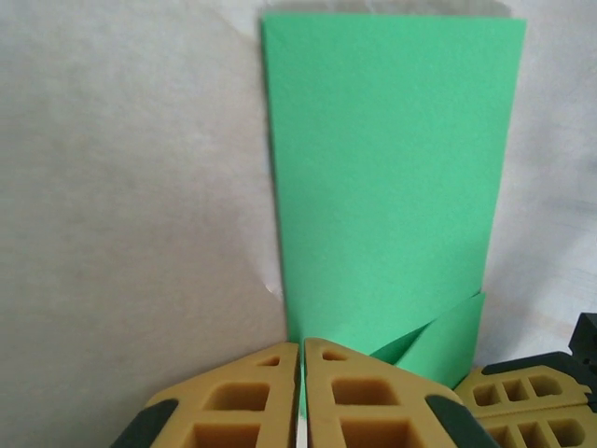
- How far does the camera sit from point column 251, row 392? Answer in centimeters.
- Approx. 7 cm
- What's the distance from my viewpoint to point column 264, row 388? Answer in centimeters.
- Approx. 7 cm
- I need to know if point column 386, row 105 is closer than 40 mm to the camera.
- No
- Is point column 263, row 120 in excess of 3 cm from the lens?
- Yes
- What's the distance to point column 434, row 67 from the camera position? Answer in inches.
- Approx. 4 in
